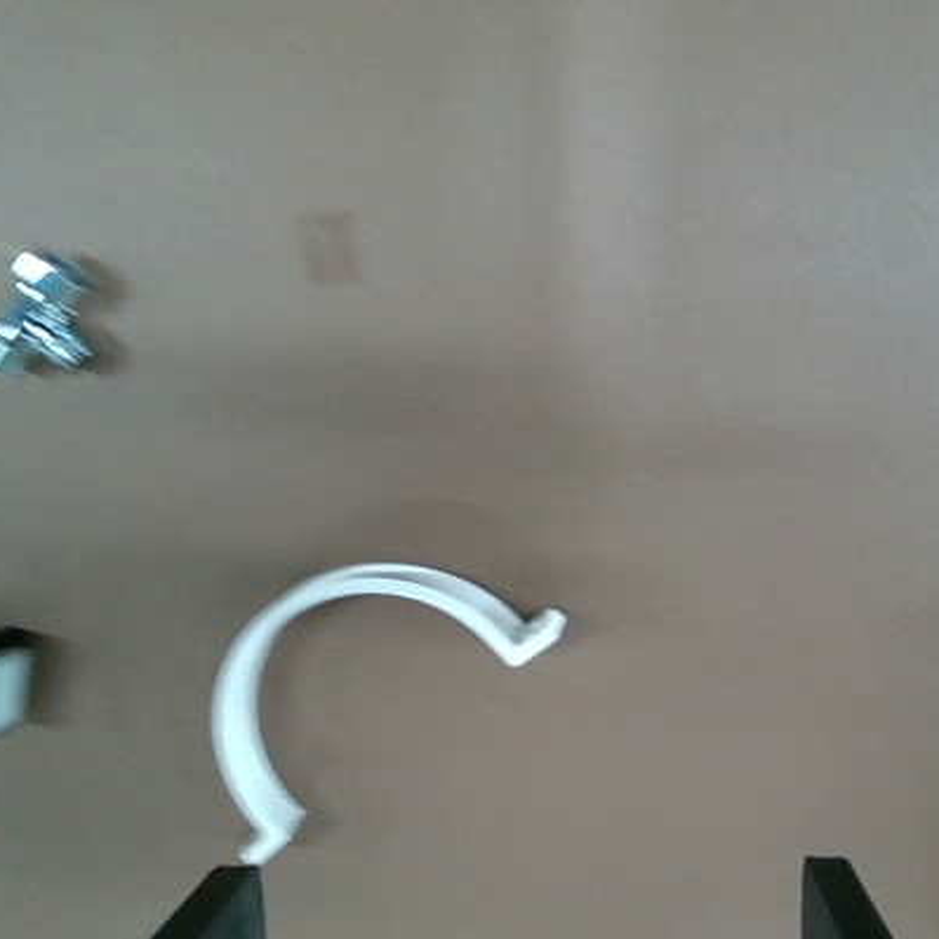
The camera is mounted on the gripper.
What forward distance along the tool axis separates the fingertips from the white curved strip at pixel (511, 636), in centimetres? 25.4 centimeters.
Looking at the image, does the white curved strip at pixel (511, 636) sit to the right of the end effector? Yes or no? No.
